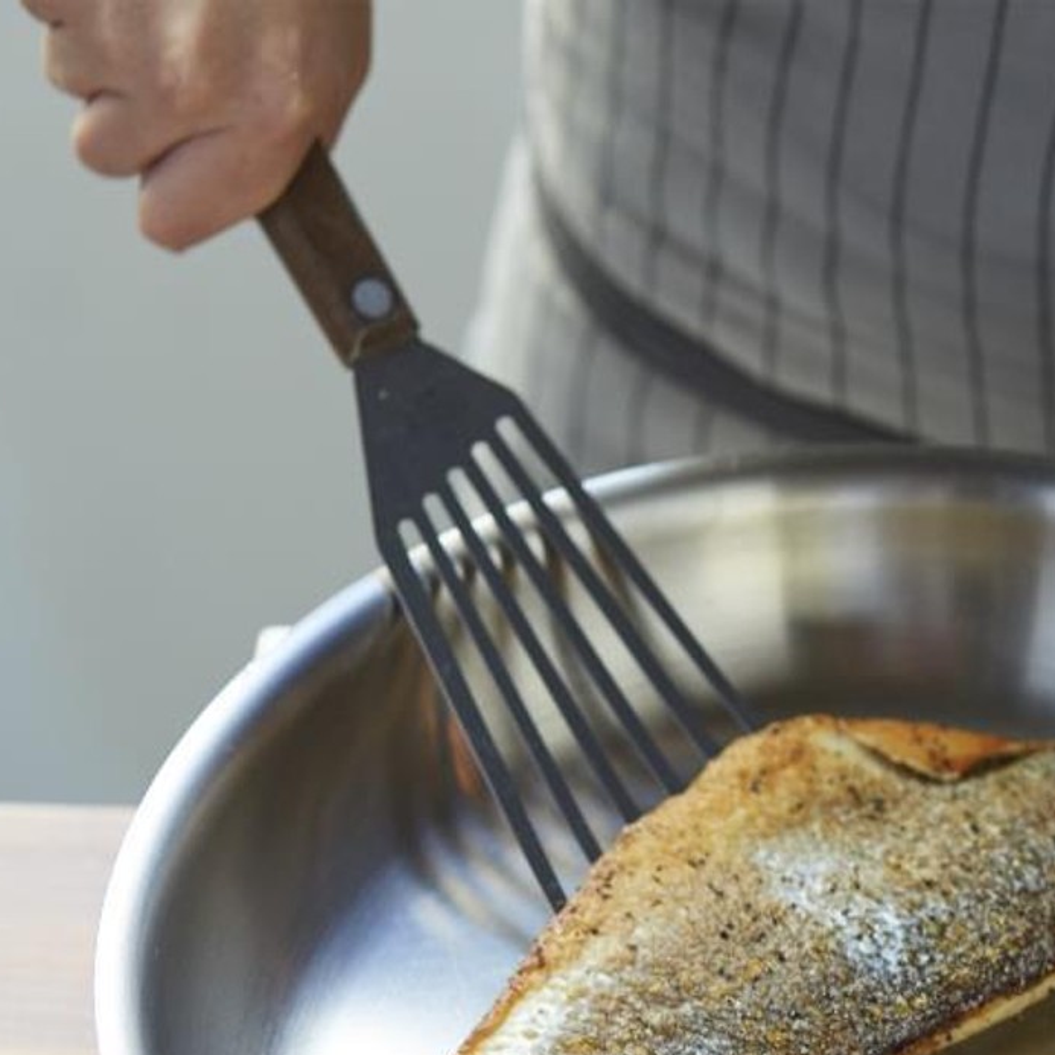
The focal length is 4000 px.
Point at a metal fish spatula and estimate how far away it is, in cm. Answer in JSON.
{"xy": [498, 567], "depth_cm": 83.2}
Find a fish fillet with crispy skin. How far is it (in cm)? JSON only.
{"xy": [795, 949], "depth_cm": 78.4}
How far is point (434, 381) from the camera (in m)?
0.82
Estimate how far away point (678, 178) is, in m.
0.92
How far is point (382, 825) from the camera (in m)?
0.82
